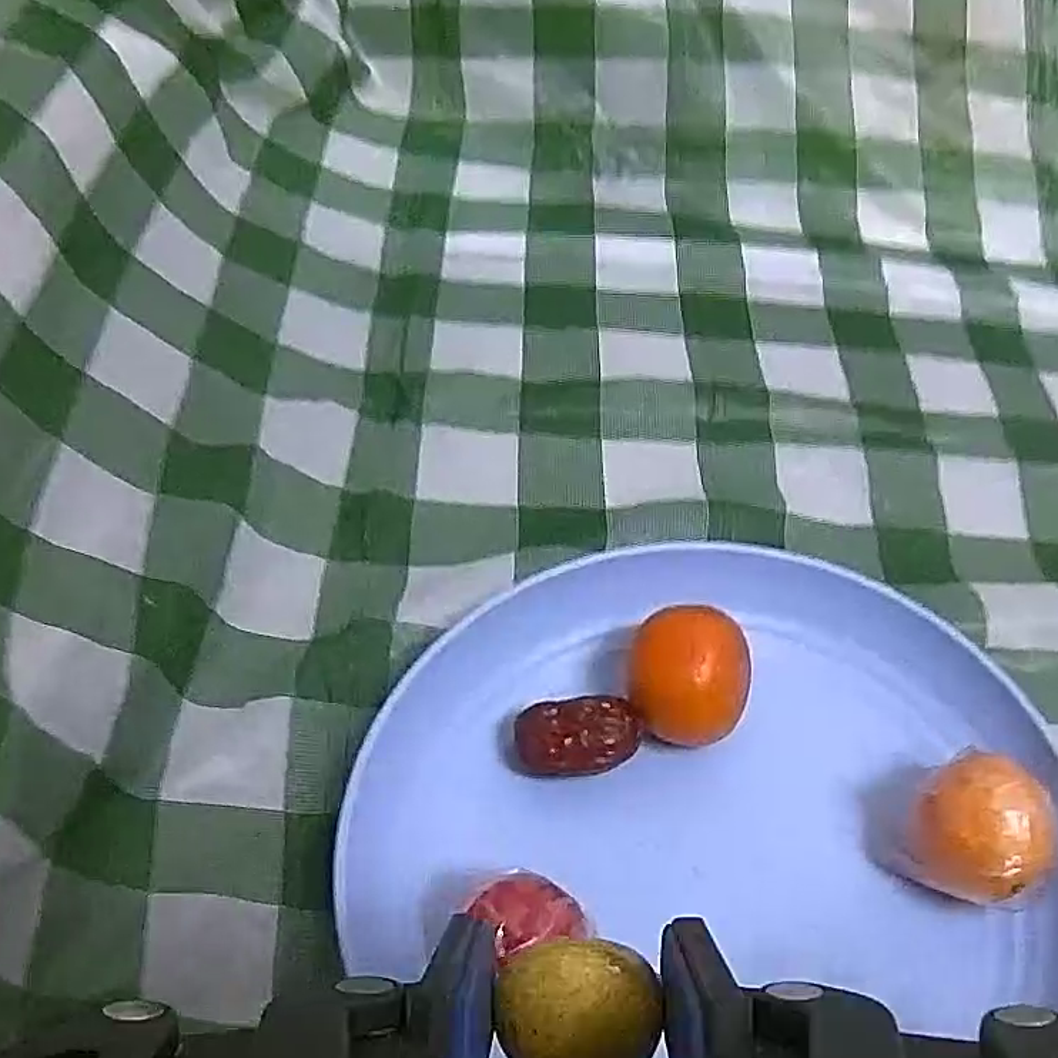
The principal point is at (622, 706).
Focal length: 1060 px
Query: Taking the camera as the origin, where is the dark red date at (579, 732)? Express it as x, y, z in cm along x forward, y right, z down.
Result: (27.2, -0.1, 1.2)
